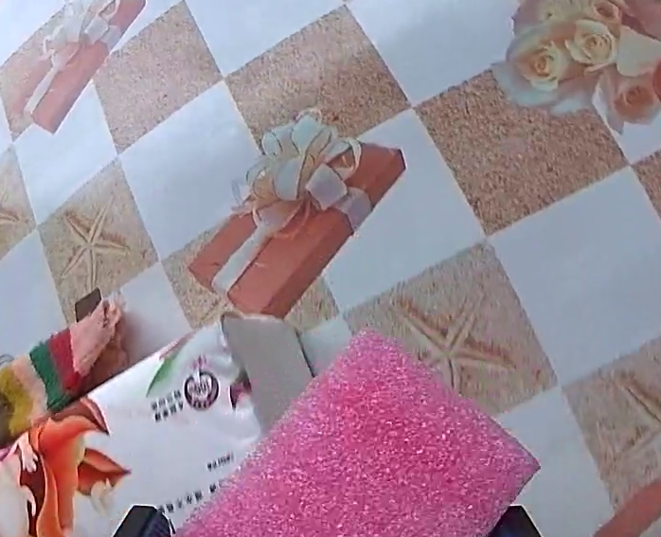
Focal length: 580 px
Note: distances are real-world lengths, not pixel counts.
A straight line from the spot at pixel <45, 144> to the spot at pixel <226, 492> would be 26.5cm long.
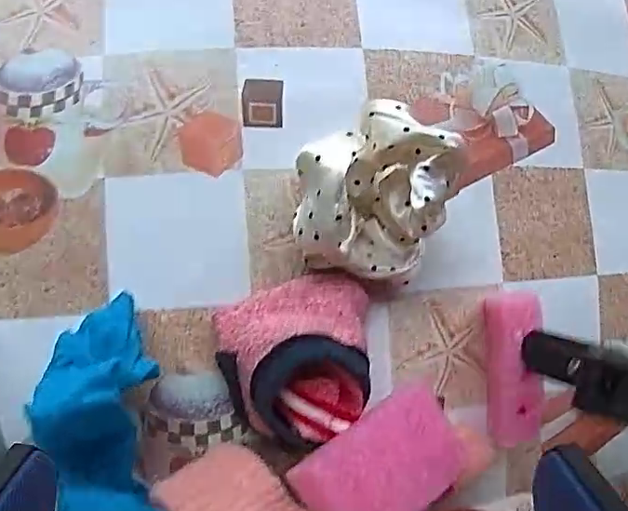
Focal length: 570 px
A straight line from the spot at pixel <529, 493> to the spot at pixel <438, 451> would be 9.7cm long.
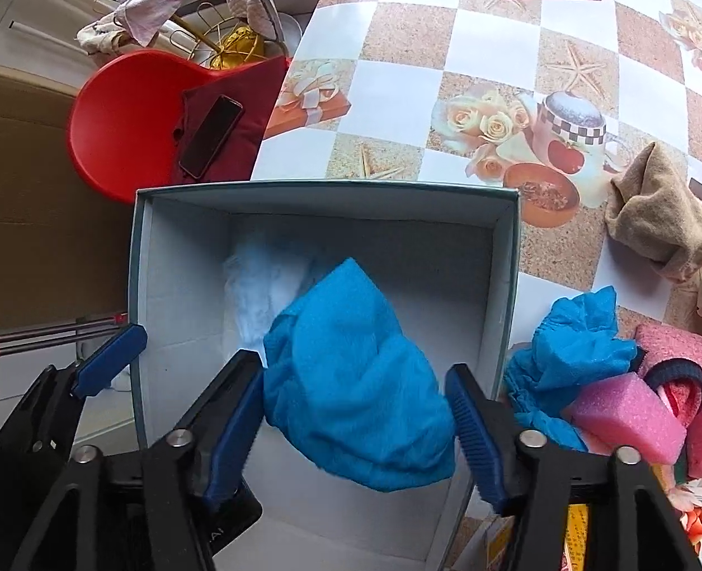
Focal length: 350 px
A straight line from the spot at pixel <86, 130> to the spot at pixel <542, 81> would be 66.0cm long.
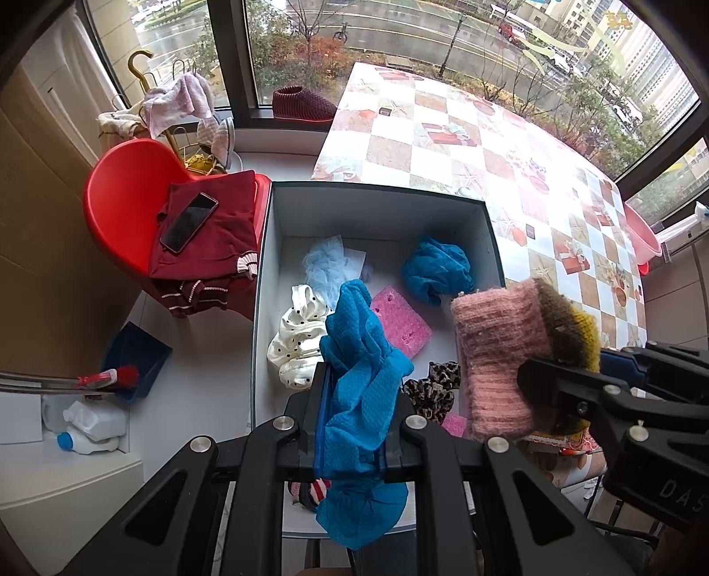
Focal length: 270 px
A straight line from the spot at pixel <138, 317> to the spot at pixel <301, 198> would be 91.4cm long.
